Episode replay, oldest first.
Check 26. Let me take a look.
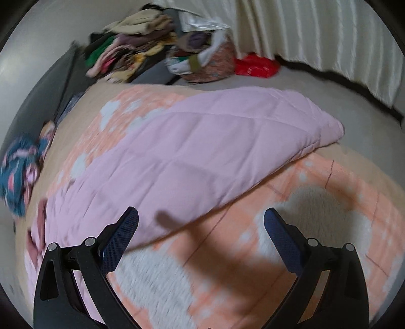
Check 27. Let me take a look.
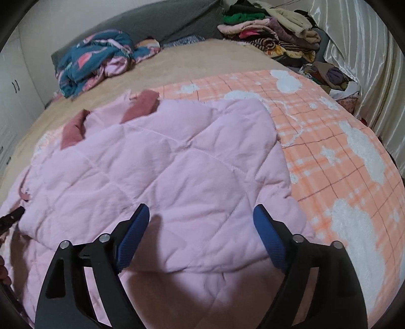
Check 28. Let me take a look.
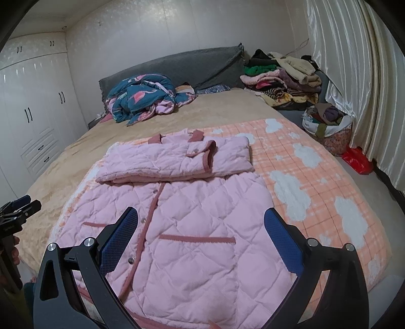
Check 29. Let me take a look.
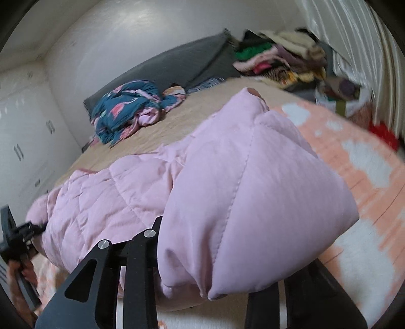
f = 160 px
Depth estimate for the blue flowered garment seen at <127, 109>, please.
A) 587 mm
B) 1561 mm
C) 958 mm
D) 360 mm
C) 958 mm
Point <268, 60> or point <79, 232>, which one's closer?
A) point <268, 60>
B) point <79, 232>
B) point <79, 232>
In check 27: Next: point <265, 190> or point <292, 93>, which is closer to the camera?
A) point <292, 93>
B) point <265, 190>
B) point <265, 190>
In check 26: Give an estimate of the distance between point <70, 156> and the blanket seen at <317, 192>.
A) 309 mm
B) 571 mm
B) 571 mm
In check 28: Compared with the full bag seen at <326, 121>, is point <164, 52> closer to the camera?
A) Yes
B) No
B) No
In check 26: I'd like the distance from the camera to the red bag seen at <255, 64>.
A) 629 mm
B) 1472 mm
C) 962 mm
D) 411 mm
C) 962 mm
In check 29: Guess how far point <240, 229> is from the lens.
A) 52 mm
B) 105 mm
A) 52 mm
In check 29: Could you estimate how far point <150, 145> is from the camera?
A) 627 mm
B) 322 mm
A) 627 mm
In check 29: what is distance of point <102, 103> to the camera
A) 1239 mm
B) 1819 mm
A) 1239 mm
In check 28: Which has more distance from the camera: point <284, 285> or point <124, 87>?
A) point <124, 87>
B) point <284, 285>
A) point <124, 87>
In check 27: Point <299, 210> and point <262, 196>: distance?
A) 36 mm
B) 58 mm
A) 36 mm
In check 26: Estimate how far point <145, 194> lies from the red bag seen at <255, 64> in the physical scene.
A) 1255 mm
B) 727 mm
A) 1255 mm
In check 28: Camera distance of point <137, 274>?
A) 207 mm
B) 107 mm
A) 207 mm
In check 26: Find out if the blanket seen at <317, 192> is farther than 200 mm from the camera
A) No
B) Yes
A) No
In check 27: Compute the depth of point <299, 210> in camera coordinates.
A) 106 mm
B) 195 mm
A) 106 mm
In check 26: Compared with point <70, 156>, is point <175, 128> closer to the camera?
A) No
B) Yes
B) Yes
